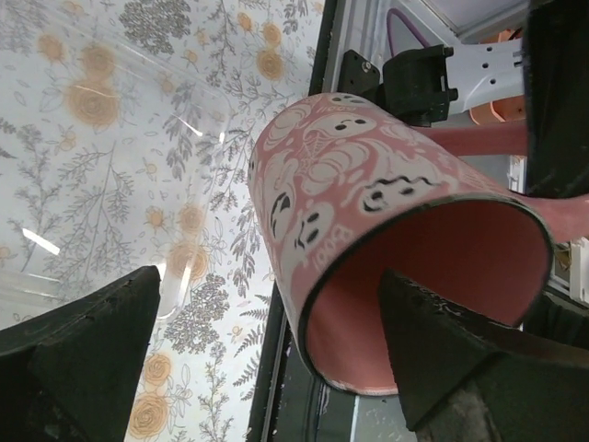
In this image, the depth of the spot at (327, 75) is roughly 54.2 centimeters.
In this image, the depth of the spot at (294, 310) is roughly 11.7 centimeters.
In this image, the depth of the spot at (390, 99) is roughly 44.3 centimeters.
